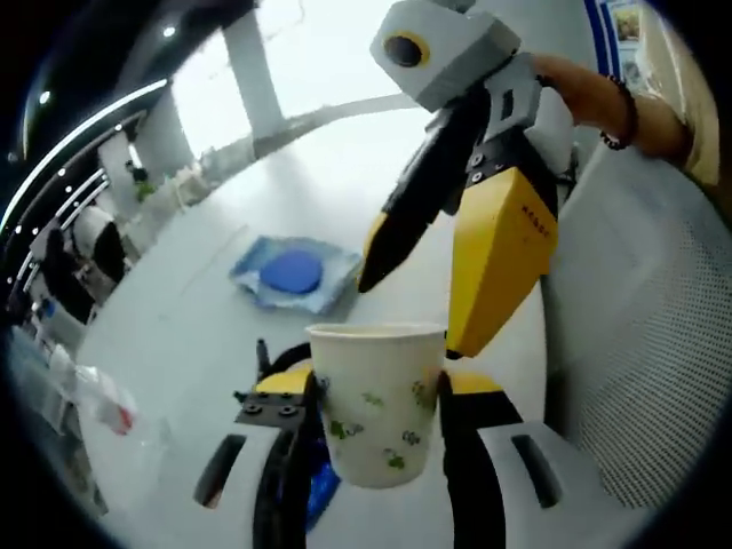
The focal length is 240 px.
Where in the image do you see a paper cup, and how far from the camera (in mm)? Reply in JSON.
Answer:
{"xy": [376, 399], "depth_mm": 86}

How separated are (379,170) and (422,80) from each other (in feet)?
1.587

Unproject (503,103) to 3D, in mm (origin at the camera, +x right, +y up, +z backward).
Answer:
(53, 68, -72)

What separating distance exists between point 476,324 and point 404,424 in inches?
2.25

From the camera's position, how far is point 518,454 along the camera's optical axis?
0.148ft

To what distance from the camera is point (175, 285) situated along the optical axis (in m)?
0.392

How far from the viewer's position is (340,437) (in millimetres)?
90

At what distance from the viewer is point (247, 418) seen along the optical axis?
0.064 m

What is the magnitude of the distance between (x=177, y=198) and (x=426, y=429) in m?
2.414

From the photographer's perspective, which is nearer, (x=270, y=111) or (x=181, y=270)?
(x=181, y=270)

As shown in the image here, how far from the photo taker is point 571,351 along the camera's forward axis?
156 millimetres

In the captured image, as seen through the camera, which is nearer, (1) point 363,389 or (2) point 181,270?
(1) point 363,389

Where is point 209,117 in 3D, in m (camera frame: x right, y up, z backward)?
(-2.494, 2.280, -2.469)

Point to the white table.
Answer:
(172, 343)

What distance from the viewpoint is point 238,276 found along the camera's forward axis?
0.330 meters

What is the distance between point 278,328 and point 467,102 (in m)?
0.280

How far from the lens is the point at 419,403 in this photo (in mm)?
90

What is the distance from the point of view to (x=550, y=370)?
17.4 centimetres

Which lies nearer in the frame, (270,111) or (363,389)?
(363,389)
